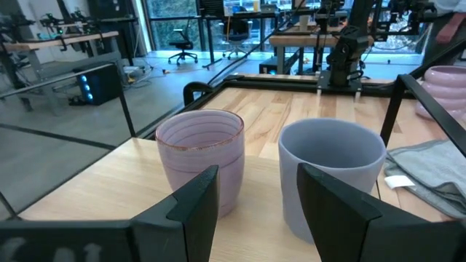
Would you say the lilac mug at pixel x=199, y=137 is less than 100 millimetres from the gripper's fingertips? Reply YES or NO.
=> NO
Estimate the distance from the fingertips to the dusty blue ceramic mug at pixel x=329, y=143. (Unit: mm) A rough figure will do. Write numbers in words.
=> one hundred sixty-four millimetres
